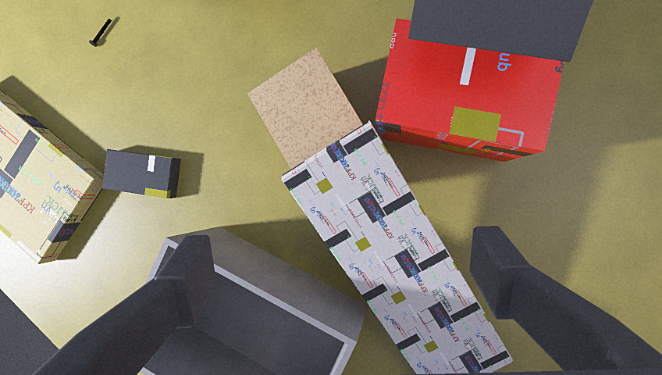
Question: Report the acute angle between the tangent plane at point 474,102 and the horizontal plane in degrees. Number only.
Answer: 0

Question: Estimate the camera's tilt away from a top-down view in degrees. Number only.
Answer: 10

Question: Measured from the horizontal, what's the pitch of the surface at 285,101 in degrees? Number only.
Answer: 0

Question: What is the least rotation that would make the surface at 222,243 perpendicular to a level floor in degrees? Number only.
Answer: 0

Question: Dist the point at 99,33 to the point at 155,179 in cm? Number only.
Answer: 15.5

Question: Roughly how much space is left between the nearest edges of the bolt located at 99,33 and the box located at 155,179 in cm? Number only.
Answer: 10.2

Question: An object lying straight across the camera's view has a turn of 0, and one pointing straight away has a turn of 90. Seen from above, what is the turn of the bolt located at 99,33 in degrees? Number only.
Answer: 50

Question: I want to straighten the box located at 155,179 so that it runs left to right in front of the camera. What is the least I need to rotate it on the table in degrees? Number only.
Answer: 8

